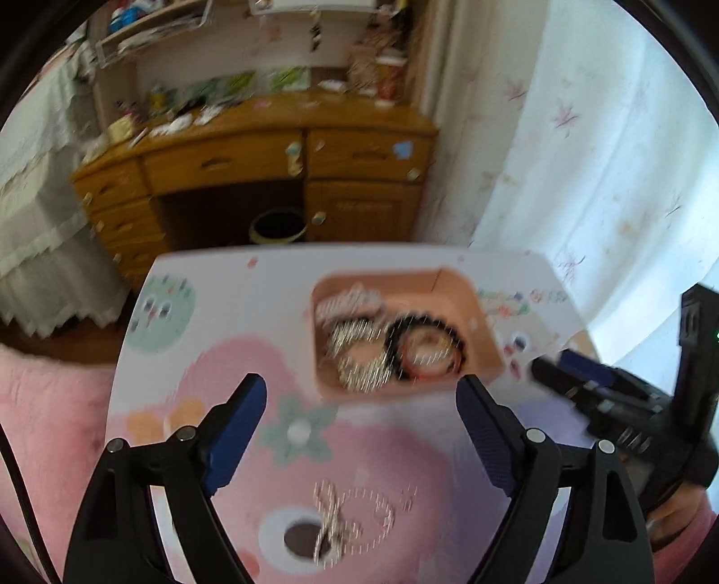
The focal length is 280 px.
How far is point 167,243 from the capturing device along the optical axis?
2.568 feet

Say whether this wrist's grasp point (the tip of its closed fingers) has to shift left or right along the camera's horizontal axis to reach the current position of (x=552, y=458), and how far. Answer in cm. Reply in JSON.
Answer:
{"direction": "right", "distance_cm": 5.6}

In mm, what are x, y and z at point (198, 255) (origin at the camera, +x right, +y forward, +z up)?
(-231, 349, 71)

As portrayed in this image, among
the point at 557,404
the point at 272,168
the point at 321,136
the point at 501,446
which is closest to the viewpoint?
the point at 501,446

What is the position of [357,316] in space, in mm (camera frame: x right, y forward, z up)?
(-1, 297, -12)

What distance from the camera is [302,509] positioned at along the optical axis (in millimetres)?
188

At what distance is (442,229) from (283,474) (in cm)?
67.6

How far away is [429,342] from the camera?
29.2cm

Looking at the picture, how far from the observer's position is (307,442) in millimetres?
226

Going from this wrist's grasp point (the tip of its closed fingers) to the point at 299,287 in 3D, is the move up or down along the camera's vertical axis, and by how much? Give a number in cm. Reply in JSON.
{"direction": "up", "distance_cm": 5.6}

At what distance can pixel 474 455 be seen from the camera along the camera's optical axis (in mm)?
226

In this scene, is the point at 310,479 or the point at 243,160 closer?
the point at 310,479

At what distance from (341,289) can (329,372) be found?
0.09m

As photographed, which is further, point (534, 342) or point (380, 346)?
point (534, 342)

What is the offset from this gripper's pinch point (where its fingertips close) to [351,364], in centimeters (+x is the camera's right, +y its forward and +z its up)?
(-0.6, 13.4, -2.3)

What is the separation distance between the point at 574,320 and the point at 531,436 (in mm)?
398

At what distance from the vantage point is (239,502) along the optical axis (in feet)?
0.60

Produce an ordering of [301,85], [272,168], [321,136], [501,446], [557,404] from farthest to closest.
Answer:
1. [301,85]
2. [272,168]
3. [321,136]
4. [557,404]
5. [501,446]

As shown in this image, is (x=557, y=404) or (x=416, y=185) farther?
(x=416, y=185)

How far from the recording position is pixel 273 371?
0.868ft

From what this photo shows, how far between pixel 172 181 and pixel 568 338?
0.99 m

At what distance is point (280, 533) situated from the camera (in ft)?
0.56

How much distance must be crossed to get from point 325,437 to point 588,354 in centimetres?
38.5

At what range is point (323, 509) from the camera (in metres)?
0.19

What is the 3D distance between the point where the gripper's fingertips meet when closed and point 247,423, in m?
0.06

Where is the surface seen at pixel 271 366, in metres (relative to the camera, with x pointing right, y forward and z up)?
(-0.088, 0.267, -0.063)

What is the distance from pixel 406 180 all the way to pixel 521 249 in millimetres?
401
